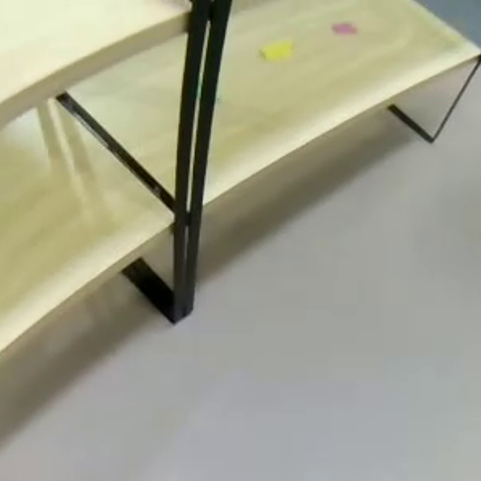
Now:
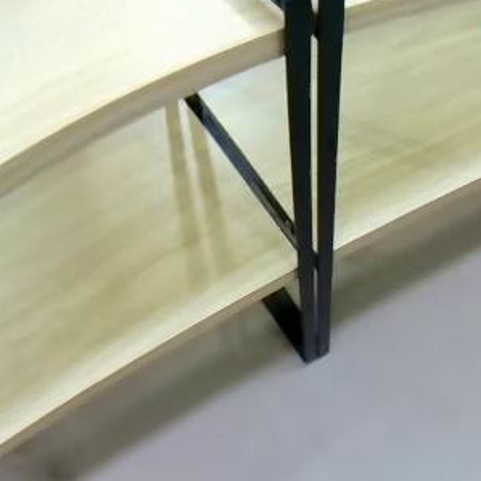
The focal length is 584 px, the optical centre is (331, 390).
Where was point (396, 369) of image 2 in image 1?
[255, 318]
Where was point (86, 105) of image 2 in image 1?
[39, 69]
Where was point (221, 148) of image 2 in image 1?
[90, 132]
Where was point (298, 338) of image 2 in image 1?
[166, 299]
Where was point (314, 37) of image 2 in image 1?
[208, 18]
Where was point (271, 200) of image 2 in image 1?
[139, 170]
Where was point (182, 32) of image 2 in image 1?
[107, 15]
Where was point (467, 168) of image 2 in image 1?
[304, 130]
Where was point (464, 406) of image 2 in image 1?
[319, 342]
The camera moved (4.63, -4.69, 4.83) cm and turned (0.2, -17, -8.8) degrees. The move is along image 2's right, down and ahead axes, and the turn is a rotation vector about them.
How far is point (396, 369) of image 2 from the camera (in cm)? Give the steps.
In image 1: (255, 318)
Lens distortion: small
Corrected for the turn = (255, 318) rotated by (-0.2, 17, 8.8) degrees = (441, 322)
Parallax in y = 322 - 369 = -47 px
Pixels from centre = 322 - 390 = -68 px
Depth = (focal length × move down - pixels from centre × move ahead) / parallax = (584 × (-4.69) - (-68) × 4.83) / (-47) = (-2738.96 - (-328.44)) / (-47) = -2410.52 / (-47) = 51.3 cm
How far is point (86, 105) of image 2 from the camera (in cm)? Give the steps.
In image 1: (39, 69)
Lens distortion: too large to triangulate
Depth ≈ 17.1 cm
